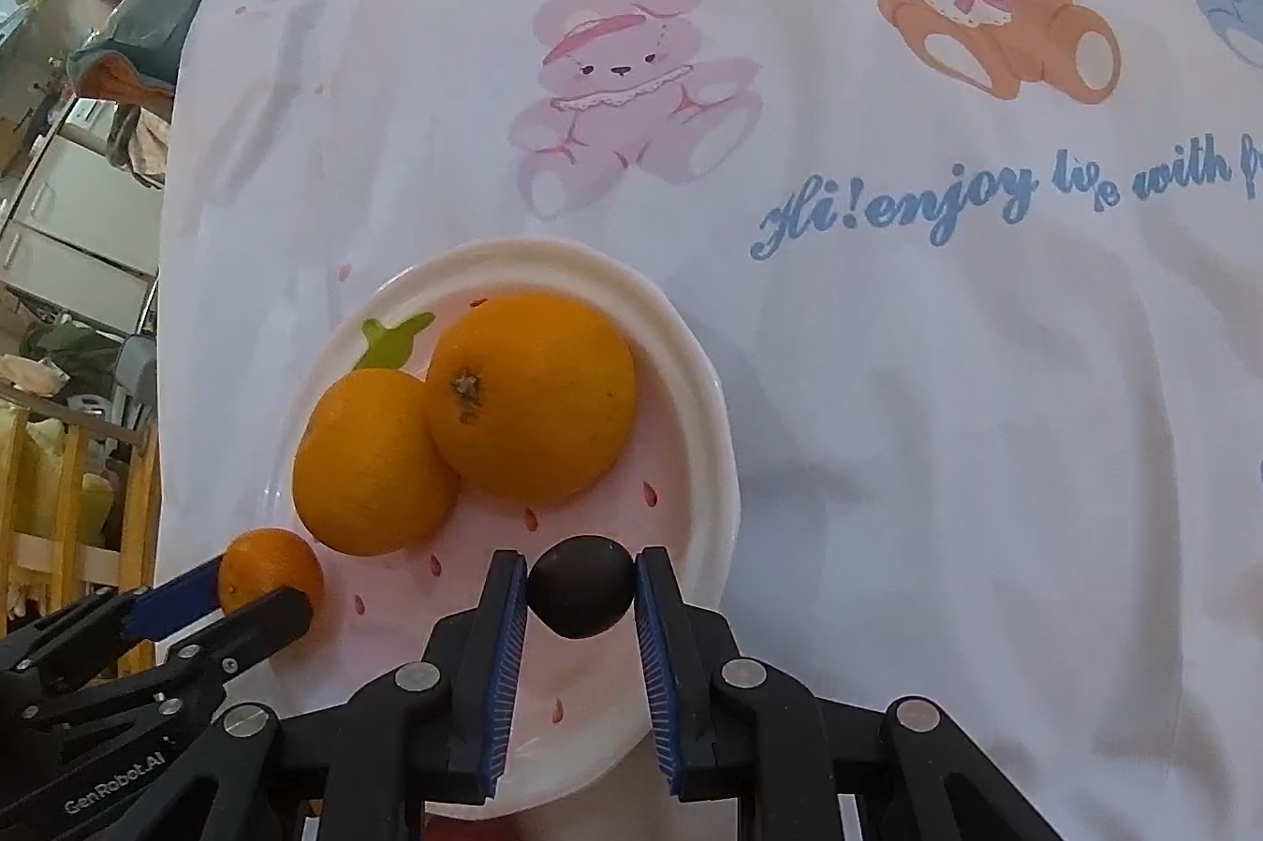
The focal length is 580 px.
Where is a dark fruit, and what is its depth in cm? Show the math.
Position in the image: (580, 586)
Opposite edges: (580, 536), (580, 638)
Size in pixels = 638 - 536 = 102 px
Real size ≈ 2.2 cm
Distance from the camera = focal length × real size / size in pixels = 580 × 2.2 / 102 = 12.5 cm
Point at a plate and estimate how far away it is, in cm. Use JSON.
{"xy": [673, 489], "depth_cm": 16.2}
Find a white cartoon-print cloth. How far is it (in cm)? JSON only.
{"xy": [964, 113], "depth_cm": 13.5}
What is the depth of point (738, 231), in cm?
17.0
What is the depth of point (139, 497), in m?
1.134
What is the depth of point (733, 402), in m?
0.158
